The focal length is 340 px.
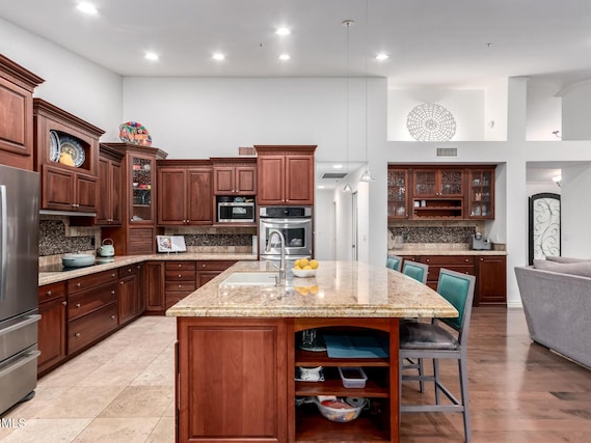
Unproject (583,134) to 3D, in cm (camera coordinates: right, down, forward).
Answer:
(474, -144, 570)

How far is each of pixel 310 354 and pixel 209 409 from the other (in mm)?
577

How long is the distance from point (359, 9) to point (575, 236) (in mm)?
5317

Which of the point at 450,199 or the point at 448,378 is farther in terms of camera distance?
the point at 450,199

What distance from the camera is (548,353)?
135 inches

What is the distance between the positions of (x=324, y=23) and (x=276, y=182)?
202cm

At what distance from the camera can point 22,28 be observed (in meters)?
3.58

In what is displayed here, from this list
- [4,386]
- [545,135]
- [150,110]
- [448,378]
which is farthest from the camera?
[545,135]

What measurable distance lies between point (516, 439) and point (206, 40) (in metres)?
4.75

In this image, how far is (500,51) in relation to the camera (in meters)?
4.52

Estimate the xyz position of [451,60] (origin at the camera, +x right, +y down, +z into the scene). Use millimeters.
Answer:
(2176, -2256, 4775)

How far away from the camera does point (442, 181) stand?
5.73 metres

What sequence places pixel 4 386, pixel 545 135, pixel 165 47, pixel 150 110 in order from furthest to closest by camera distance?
pixel 545 135 > pixel 150 110 > pixel 165 47 > pixel 4 386

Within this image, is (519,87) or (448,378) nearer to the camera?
(448,378)

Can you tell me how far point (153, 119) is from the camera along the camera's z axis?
5.18 meters

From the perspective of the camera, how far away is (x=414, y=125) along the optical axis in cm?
578

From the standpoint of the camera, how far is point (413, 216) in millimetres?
5695

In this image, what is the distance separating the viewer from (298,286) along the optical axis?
2135 mm

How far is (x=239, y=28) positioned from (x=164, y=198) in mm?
2538

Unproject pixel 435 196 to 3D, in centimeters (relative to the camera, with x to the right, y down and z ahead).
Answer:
(234, -42, 571)

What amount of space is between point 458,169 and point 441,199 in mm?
569

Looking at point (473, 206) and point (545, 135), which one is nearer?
point (473, 206)

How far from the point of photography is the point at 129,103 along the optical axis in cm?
515
